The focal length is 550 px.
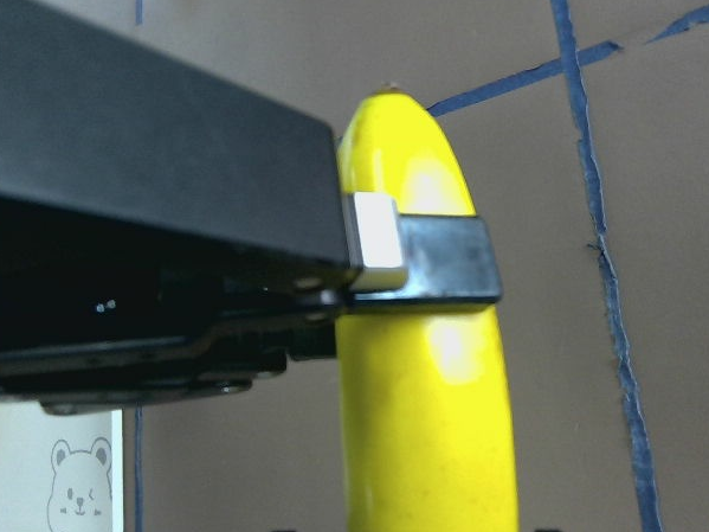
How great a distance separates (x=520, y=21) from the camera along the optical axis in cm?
33.5

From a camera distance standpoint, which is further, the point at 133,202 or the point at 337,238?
the point at 337,238

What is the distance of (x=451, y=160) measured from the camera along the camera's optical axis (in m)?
0.127

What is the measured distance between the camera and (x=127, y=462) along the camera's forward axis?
0.488m

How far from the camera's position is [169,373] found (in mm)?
137

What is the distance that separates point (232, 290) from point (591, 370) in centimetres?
24.6

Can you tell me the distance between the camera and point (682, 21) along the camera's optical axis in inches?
11.22

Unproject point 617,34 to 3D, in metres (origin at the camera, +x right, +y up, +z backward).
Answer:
(0.148, 0.130, -0.303)

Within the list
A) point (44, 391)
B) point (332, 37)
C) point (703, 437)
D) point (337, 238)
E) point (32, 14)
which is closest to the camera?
point (32, 14)

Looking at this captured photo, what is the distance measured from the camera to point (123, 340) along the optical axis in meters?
0.104

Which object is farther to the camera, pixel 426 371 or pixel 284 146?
pixel 426 371

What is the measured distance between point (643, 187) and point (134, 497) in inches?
18.15

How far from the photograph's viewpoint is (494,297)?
11.1cm

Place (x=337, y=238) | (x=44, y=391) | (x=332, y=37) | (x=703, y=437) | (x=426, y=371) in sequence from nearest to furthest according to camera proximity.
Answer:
(x=337, y=238) < (x=426, y=371) < (x=44, y=391) < (x=703, y=437) < (x=332, y=37)

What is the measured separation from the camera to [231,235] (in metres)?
0.076

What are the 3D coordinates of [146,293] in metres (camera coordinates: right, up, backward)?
(-0.039, -0.005, -0.103)

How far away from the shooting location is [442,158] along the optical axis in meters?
0.125

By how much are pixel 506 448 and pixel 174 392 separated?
0.088 metres

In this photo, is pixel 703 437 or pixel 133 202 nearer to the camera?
pixel 133 202

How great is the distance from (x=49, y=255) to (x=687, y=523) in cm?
29.9

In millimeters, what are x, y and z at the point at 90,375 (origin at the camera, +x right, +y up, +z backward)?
(-63, -26, -131)

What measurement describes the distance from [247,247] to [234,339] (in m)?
0.067

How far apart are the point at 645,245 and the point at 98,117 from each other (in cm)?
28.3
